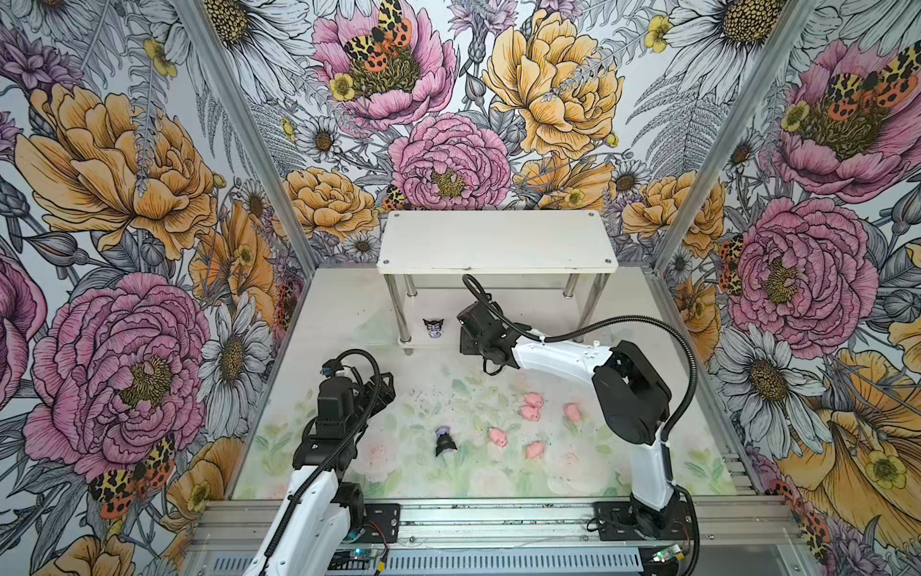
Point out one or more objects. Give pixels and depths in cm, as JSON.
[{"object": "purple black-eared figure toy", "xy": [434, 329], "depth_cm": 93.0}, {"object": "black purple figure toy", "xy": [444, 442], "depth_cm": 83.8}, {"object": "white two-tier shelf", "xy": [410, 245], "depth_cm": 79.6}]
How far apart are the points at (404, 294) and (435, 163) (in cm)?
37.2
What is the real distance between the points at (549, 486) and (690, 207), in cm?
87.9
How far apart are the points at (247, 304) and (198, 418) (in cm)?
28.3
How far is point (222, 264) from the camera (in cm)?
81.7
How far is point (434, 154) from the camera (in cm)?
97.0
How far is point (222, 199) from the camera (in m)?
0.818
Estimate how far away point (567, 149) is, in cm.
96.2
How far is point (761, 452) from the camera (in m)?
0.856
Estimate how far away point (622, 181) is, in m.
1.044
